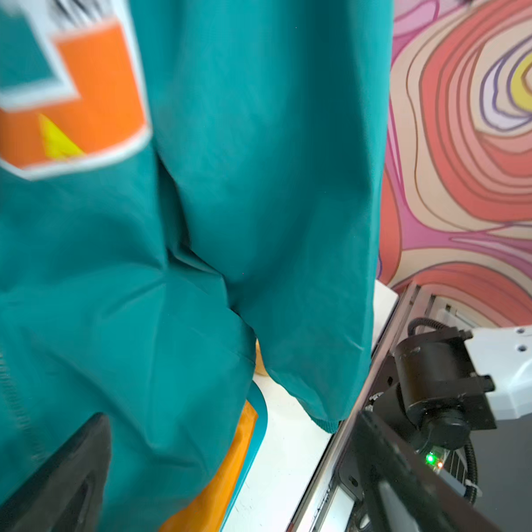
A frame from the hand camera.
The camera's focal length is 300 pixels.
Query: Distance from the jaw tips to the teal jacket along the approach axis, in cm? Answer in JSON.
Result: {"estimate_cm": 4.0}
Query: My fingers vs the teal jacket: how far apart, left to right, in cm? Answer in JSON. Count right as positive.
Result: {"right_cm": -3.7}
